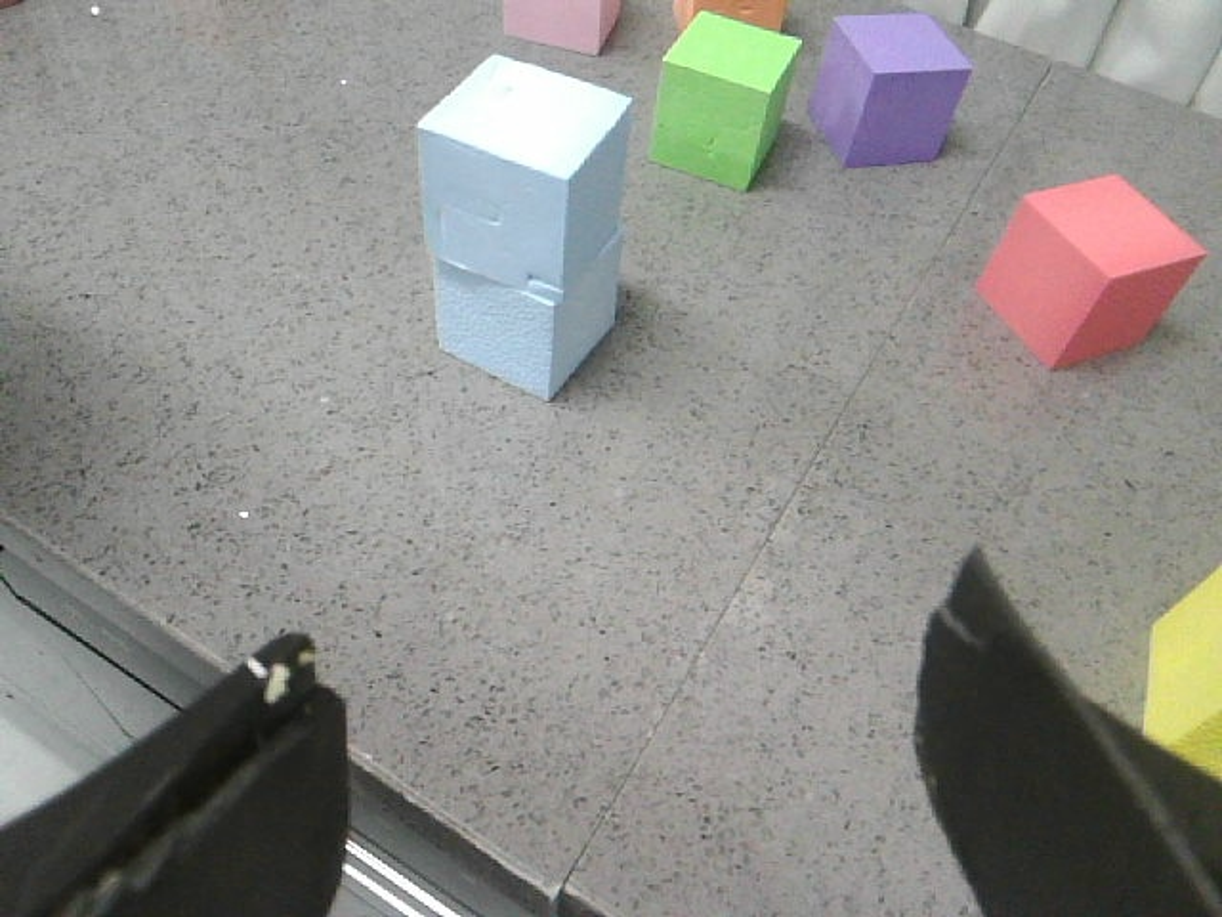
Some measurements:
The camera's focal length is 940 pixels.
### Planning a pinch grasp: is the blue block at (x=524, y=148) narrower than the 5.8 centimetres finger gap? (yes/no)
no

